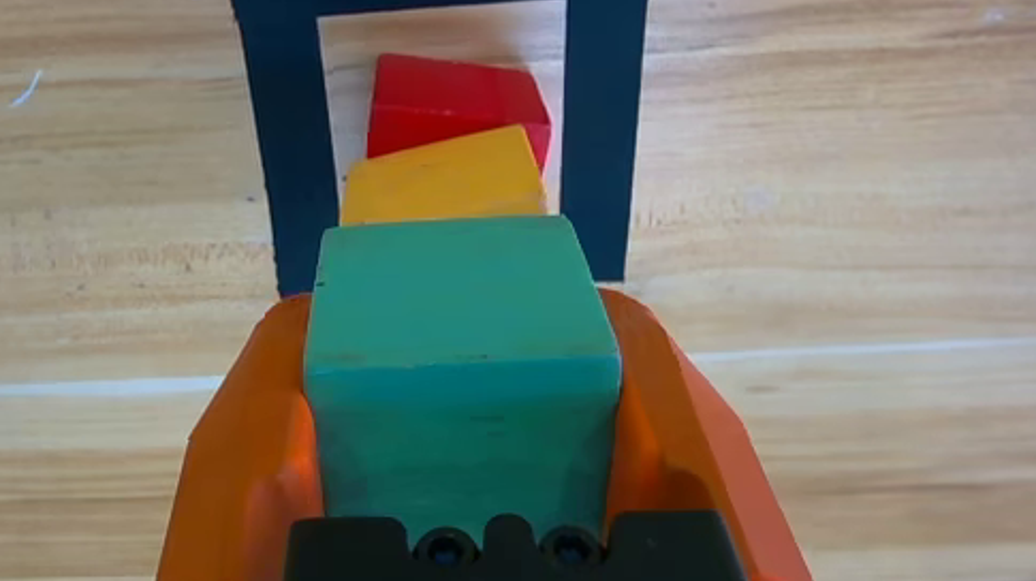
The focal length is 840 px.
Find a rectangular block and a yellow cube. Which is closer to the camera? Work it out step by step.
Rectangular block: at (460, 342), depth ≈ 11.1 cm
Yellow cube: at (475, 174), depth ≈ 16.0 cm
Depths: 11.1 < 16.0
Closer to the camera: rectangular block
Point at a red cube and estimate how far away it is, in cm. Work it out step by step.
Location: (428, 99)
Edges: (372, 104), (547, 117)
Apparent size = √((547 − 372)² + (117 − 104)²) = 175 px
Actual size ≈ 4.0 cm
Distance = focal length × actual size / apparent size = 840 × 4.0 / 175 = 19.2 cm
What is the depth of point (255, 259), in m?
0.246
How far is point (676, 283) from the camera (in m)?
0.248
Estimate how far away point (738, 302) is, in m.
0.251
